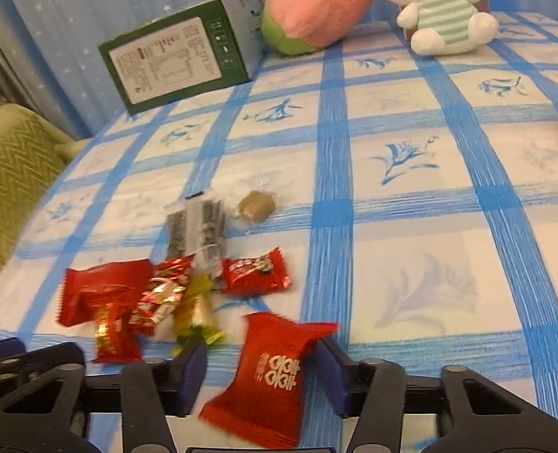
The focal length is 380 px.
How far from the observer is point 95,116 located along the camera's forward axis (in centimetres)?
120.1

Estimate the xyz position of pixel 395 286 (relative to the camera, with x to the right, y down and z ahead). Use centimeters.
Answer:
(6.4, 3.2, 19.9)

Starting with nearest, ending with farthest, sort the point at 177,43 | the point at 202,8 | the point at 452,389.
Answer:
the point at 452,389 → the point at 202,8 → the point at 177,43

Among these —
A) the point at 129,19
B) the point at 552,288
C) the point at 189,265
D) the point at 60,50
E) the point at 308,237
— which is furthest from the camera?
the point at 60,50

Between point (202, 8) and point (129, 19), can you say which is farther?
point (129, 19)

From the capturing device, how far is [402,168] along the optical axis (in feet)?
0.890

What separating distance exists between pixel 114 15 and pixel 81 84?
324mm

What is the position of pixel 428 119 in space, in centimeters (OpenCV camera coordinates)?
(13.4, -9.7, 31.1)

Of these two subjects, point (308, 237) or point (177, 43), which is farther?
point (177, 43)

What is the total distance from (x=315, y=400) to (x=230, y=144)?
0.268 meters

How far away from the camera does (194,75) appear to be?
0.496 meters

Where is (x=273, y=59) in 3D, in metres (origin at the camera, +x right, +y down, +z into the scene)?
(-0.006, -0.262, 0.553)

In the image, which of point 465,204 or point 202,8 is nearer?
point 465,204

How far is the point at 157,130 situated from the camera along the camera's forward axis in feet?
1.506

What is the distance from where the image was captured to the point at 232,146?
0.361 meters

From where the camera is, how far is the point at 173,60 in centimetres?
48.5

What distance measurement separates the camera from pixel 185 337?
0.654 ft

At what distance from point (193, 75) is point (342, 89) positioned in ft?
0.731

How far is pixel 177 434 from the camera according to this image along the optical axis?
16.2 cm

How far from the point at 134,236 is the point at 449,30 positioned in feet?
1.367

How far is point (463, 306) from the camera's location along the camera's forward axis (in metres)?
0.177

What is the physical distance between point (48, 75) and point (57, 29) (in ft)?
0.678

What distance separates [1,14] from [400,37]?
4.274ft
